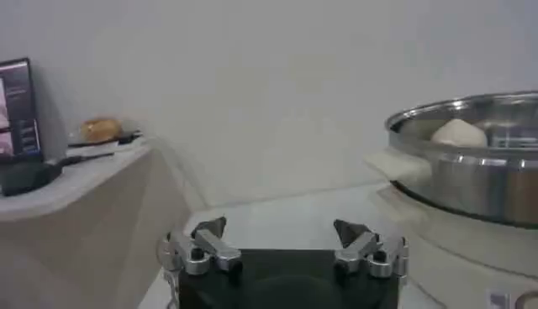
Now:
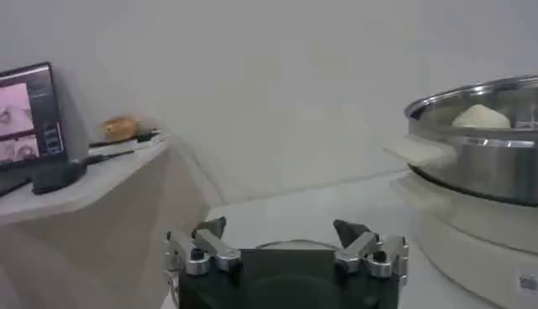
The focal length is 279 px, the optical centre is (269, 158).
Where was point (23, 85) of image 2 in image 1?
[1, 81]
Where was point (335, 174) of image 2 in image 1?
[319, 182]
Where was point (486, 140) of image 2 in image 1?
[461, 157]
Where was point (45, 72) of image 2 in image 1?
[24, 68]
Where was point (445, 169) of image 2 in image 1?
[421, 184]
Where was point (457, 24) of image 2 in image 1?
[440, 39]
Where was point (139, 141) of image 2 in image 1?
[120, 143]
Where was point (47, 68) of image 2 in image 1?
[25, 64]
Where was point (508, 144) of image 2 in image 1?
[482, 162]
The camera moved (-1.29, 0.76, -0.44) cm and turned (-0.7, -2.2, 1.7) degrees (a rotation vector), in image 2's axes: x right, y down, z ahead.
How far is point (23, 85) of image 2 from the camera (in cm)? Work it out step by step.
In image 1: (1, 81)
Lens distortion: small
Without the rotation = (1, 81) rotated by (0.7, 2.2, -1.7) degrees = (18, 88)
Parallax in x = 18 − 23 = -5 px, too small to triangulate
Estimated depth ≈ 72.9 cm
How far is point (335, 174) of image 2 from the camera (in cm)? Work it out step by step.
In image 1: (319, 182)
Lens distortion: small
Without the rotation = (319, 182) rotated by (0.7, 2.2, -1.7) degrees = (331, 177)
Parallax in x = 331 − 335 = -4 px, too small to triangulate
Estimated depth ≈ 72.3 cm
